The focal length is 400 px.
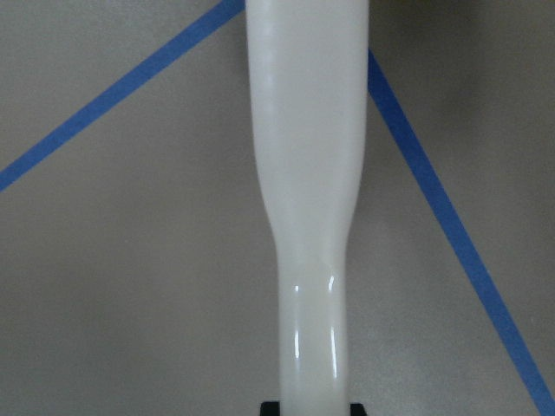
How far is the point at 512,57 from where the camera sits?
187mm

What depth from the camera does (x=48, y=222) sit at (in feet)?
0.86

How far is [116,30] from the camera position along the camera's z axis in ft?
0.73

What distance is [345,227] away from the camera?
0.421ft

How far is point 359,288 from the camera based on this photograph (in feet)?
0.75

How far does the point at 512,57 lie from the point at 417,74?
0.04 metres

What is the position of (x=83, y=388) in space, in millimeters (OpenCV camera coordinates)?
(-140, 131, 288)

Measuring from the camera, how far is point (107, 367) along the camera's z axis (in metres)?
0.28

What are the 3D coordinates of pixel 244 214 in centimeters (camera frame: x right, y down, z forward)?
(-2.0, 0.4, 23.2)

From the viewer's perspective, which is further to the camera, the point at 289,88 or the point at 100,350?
the point at 100,350

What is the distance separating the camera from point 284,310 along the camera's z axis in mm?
128

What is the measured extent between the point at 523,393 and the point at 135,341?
9.33 inches

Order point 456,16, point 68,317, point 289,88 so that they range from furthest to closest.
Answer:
point 68,317 → point 456,16 → point 289,88

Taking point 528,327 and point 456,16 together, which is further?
point 528,327

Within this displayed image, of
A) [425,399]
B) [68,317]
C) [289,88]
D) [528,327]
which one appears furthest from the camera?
[68,317]

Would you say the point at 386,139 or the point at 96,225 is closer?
the point at 386,139

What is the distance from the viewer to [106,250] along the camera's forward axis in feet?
0.84

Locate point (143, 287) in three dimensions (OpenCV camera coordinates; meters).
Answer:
(-0.087, 0.052, 0.258)

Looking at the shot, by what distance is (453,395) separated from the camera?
0.758ft

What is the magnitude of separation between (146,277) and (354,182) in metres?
0.18

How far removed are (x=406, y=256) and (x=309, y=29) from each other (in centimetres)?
14.2

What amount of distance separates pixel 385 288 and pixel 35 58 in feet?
0.80

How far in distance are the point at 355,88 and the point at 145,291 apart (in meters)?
0.20
